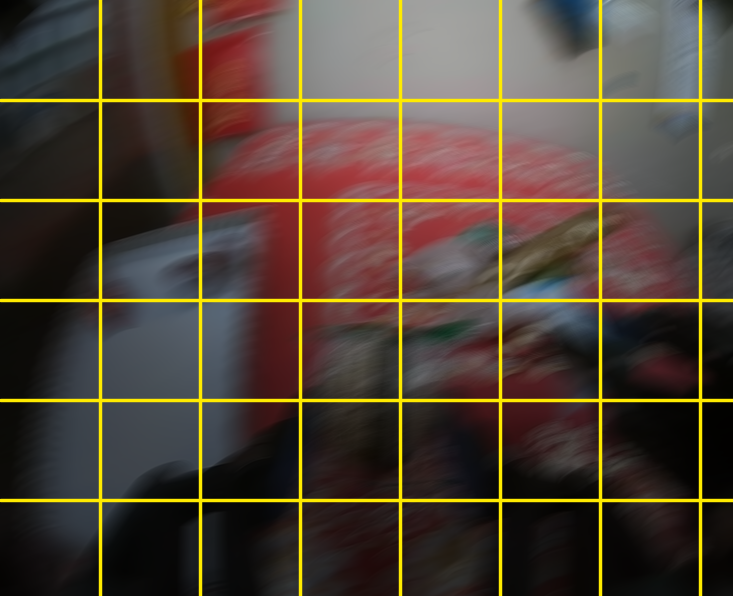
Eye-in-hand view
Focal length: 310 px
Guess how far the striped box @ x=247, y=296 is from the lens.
About 22.4 centimetres.

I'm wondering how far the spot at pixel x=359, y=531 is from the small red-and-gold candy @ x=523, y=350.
About 18.7 centimetres.

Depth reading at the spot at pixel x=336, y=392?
About 10.3 centimetres.

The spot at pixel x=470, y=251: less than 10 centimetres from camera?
No.

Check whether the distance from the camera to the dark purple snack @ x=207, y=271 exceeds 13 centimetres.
Yes.

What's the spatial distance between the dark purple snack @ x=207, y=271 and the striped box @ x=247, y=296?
About 5.5 centimetres.

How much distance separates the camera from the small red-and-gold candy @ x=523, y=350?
About 22.6 centimetres.

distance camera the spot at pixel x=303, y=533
About 14.4 centimetres.

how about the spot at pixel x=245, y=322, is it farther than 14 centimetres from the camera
Yes.

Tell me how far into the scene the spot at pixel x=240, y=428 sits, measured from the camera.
About 16.1 centimetres.

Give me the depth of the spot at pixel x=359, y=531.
About 14.7 centimetres.

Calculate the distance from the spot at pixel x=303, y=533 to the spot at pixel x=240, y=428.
About 7.8 centimetres.

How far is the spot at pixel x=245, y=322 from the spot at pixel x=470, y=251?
About 20.0 centimetres.

